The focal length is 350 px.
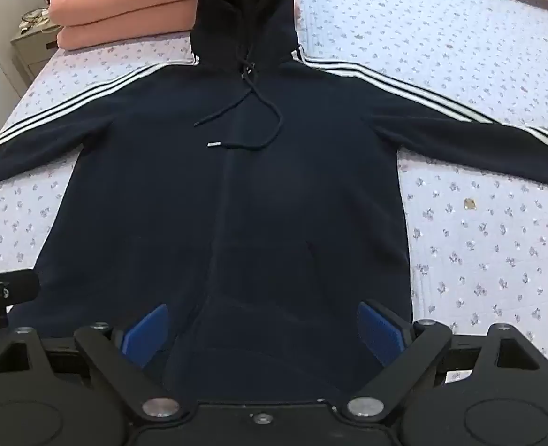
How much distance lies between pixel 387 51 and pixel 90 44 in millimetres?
728

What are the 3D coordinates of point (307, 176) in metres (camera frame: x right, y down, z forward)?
(0.047, -0.065, 0.485)

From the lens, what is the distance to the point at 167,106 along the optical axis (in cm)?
56.9

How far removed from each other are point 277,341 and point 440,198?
11.96 inches

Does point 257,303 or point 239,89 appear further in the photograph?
point 239,89

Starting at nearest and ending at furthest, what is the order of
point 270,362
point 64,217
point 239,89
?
1. point 270,362
2. point 64,217
3. point 239,89

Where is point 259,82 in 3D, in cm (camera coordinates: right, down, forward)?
(-2.5, -25.2, 59.4)

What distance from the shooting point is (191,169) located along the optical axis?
0.503 metres

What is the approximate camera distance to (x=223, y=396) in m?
0.340

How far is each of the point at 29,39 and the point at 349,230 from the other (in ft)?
5.276

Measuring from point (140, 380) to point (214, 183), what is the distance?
1.447 ft

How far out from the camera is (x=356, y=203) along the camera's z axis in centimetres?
45.2

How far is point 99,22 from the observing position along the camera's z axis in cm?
69.0

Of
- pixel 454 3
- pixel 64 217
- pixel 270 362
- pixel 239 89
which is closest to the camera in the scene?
pixel 270 362

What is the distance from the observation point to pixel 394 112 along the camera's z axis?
21.22 inches

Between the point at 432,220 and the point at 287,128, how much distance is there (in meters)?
0.258

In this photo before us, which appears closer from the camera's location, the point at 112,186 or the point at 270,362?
the point at 270,362

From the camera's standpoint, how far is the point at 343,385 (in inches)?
13.50

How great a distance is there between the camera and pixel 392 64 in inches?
25.18

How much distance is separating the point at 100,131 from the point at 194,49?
253 mm

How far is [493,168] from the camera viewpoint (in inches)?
19.32

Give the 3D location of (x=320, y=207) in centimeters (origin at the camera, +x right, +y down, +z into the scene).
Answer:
(6.1, -2.1, 45.8)

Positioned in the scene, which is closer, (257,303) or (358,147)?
(257,303)
